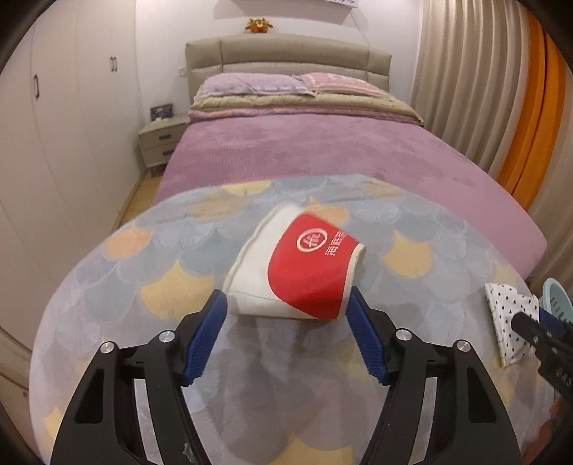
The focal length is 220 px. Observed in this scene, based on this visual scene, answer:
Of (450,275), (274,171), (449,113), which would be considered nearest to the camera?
(450,275)

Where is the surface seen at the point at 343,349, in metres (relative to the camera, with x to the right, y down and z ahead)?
(0.037, 0.074, 0.128)

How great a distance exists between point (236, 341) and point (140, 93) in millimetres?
2263

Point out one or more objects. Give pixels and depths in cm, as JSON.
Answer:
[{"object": "patterned round cloth", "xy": [107, 279], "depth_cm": 14.2}]

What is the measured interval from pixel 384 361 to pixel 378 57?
2407 millimetres

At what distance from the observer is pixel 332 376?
115 millimetres

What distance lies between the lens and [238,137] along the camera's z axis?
867mm

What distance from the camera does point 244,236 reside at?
18.9 centimetres

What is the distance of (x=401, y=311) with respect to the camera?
0.146 metres

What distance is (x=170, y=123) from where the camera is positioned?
4.711ft

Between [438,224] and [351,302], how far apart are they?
0.180 meters

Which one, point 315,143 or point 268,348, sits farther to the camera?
point 315,143

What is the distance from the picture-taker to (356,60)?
4.834 ft

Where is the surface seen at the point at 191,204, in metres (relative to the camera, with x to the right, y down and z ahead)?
(-0.103, -0.035, 0.218)

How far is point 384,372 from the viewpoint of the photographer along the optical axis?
59 mm

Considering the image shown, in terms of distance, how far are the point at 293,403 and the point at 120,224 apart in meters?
1.645

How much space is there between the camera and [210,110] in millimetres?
1071

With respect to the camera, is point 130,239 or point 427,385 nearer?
point 427,385
